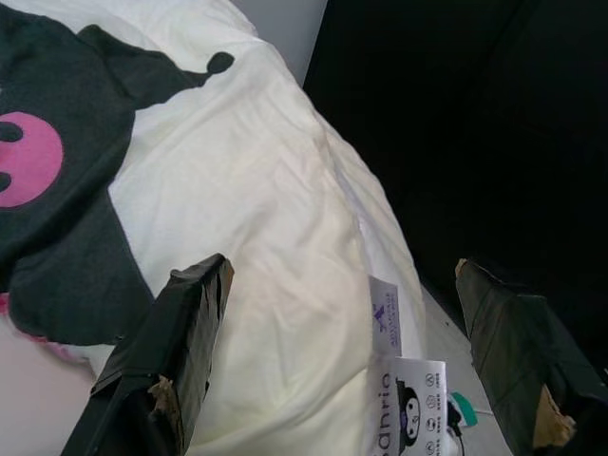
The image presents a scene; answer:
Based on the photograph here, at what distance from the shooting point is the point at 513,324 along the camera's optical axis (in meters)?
0.079

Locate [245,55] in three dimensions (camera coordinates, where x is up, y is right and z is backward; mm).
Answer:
(115, -40, -262)

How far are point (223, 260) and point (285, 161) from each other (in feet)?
0.313

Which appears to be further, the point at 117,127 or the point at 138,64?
the point at 138,64

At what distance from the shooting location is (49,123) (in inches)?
6.71

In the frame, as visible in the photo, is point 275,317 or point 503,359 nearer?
point 503,359

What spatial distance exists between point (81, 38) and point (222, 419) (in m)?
0.201

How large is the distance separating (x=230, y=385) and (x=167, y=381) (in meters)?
0.095

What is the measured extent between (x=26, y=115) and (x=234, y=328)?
5.07 inches

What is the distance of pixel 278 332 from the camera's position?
0.522 ft

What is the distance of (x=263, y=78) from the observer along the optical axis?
0.813 ft

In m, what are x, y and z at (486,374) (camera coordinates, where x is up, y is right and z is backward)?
(-0.035, 0.042, -0.089)

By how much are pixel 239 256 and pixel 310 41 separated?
0.912 meters

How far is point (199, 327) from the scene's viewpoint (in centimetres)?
8.2

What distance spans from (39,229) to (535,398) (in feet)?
0.581

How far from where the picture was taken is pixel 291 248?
172 mm

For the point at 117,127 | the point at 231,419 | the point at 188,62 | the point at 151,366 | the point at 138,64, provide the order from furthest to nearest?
the point at 188,62 > the point at 138,64 > the point at 117,127 > the point at 231,419 > the point at 151,366

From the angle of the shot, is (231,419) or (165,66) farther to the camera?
(165,66)

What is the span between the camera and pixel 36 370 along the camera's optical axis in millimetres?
201

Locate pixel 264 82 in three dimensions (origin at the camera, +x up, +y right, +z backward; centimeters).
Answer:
(9.1, -2.5, -24.5)

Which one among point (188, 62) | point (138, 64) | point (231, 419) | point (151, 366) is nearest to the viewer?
point (151, 366)

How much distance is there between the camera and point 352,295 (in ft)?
0.602

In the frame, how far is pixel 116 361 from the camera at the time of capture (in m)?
0.069
